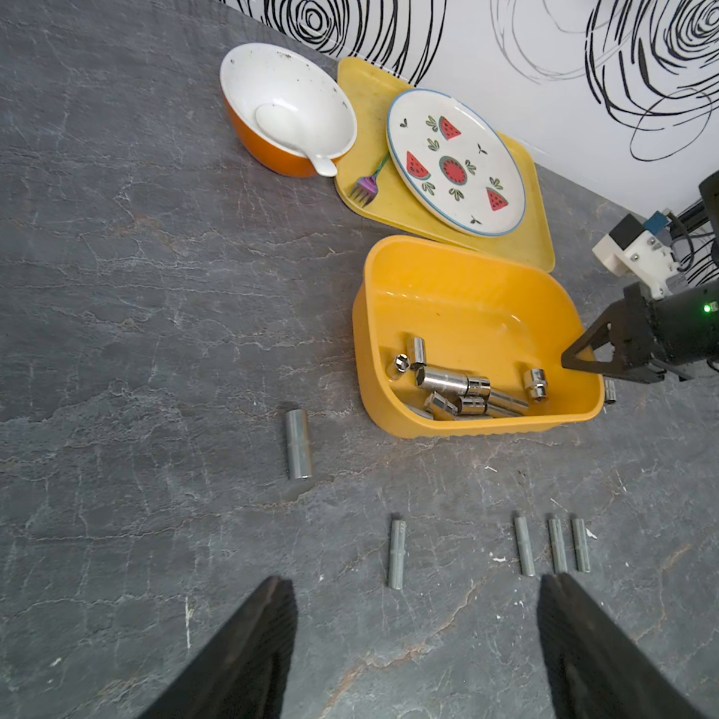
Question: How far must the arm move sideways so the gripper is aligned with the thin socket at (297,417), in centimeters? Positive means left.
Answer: 8.8

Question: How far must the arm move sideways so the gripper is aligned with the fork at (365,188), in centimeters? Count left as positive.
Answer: 5.2

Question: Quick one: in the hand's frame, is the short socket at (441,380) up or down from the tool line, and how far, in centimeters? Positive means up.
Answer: -9.0

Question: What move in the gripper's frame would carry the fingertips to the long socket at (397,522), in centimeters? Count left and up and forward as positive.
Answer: (1.4, -15.7, 16.6)

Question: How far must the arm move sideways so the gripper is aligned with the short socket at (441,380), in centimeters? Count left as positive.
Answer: -2.4

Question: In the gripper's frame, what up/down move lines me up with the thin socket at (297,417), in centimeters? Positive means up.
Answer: -8.1

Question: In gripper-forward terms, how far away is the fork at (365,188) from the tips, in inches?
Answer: 15.7

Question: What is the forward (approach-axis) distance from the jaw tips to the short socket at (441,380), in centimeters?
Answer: 25.8

